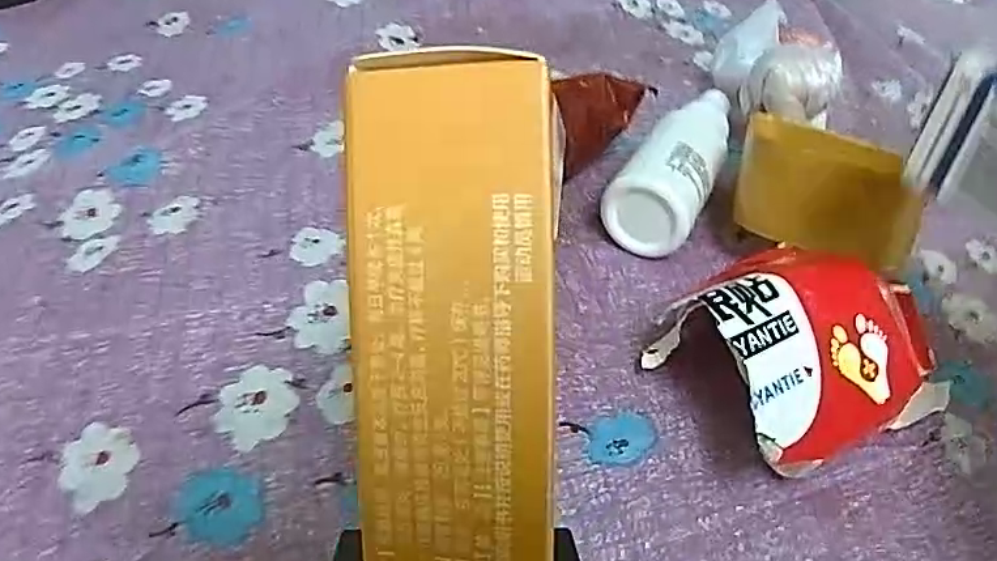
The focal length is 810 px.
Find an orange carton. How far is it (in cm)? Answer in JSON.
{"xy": [450, 134], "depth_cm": 8.7}
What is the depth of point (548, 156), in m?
0.086
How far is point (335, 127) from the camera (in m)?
0.312
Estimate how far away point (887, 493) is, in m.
0.190
